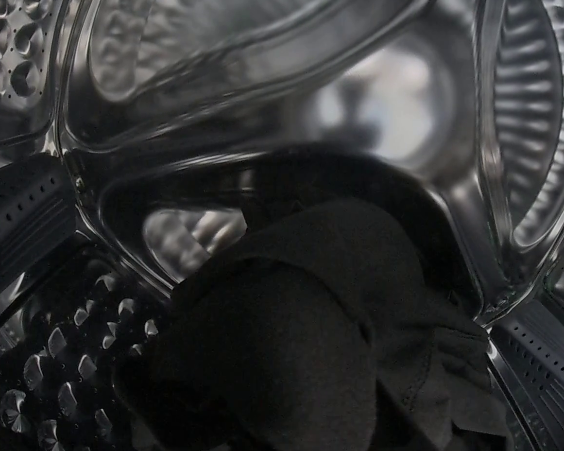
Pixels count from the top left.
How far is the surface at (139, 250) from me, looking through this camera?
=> The camera is 22 centimeters from the surface at (139, 250).
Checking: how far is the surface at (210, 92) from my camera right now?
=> About 14 centimeters from the camera.
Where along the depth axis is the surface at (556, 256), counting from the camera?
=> The camera is 17 centimeters from the surface at (556, 256).
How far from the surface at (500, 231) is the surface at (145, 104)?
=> Looks like 29 centimeters.
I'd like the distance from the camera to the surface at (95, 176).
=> That's 18 centimeters.
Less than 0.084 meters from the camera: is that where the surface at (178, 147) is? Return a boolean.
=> false
